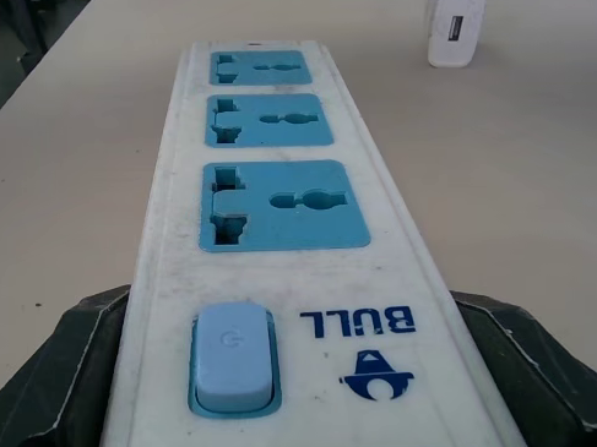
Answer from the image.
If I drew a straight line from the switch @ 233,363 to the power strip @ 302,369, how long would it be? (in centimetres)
About 1.0 cm.
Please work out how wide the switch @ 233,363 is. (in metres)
About 0.011 m.
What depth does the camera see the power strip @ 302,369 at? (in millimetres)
About 70 mm.
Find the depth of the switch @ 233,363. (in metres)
About 0.067 m.
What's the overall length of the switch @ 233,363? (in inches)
About 0.6 in.
